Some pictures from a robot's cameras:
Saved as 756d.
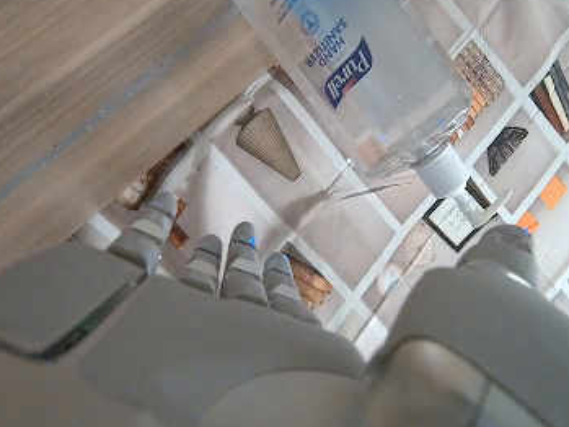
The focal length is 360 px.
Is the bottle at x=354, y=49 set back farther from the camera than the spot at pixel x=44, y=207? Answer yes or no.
no
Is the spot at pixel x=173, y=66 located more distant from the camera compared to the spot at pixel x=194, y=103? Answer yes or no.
no
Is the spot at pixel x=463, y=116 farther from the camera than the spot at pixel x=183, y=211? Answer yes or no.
no
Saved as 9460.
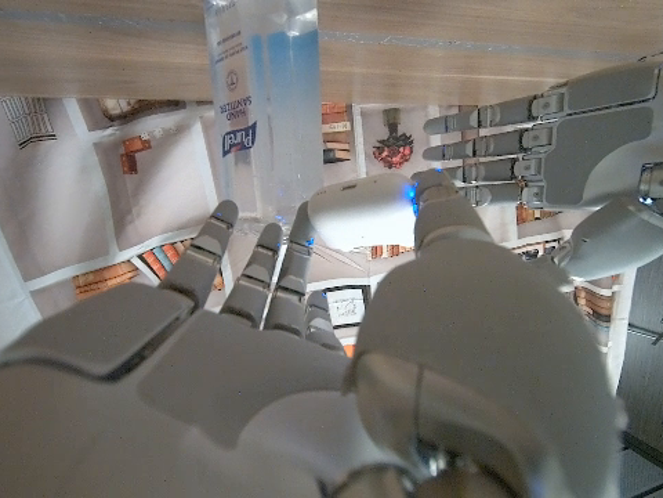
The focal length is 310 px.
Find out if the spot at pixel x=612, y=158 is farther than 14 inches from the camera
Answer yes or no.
no
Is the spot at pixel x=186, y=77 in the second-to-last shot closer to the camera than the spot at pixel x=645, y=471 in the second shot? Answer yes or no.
yes
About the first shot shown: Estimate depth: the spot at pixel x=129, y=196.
22.3 inches
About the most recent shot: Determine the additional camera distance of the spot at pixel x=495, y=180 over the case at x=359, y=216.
5.4 inches
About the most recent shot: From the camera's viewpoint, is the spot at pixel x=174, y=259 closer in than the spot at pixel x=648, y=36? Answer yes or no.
no
